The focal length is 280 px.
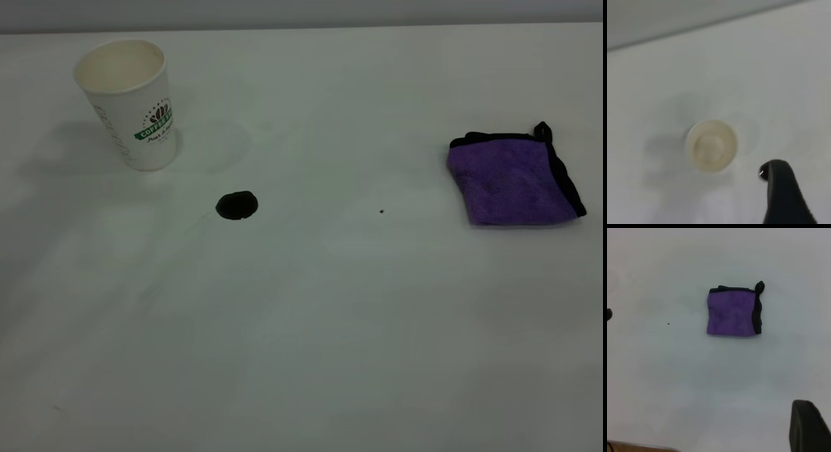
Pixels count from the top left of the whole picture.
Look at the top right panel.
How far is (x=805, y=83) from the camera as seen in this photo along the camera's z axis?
616 mm

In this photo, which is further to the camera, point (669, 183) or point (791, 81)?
point (791, 81)

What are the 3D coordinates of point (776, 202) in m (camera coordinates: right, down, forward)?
(0.018, 0.029, 0.092)

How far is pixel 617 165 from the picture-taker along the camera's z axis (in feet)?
1.841

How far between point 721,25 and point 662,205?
391 mm

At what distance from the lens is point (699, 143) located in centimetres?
55.8

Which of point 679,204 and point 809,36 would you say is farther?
point 809,36

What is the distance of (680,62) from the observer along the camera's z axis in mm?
603

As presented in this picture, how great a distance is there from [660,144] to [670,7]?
0.269m

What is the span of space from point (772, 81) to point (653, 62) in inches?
9.95

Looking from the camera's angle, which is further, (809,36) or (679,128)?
(809,36)

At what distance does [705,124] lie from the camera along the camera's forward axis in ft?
1.917

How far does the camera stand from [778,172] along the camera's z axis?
0.371ft

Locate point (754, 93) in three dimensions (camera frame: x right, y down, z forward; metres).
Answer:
(0.075, -0.039, 0.604)

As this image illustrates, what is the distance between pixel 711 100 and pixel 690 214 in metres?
0.231

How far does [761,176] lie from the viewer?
22.78 inches

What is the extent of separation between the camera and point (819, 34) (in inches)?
25.05
